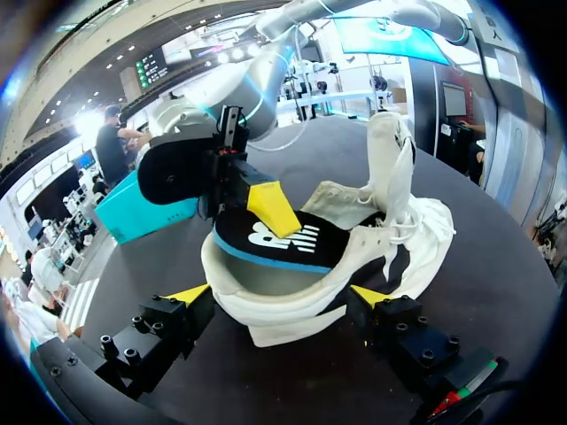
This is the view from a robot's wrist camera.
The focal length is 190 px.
The camera is separated from the blue-edged insole at (283,246) by 113 millimetres.
The camera is separated from the shoe at (417,239) by 140 millimetres.
The camera is separated from point (423,258) by 140 millimetres.
The camera is separated from point (282,308) by 121 millimetres.
The camera is separated from point (143,263) by 317 millimetres.
The camera is separated from point (151,206) by 366 millimetres.
The camera sees point (211,208) at a depth of 189 millimetres.
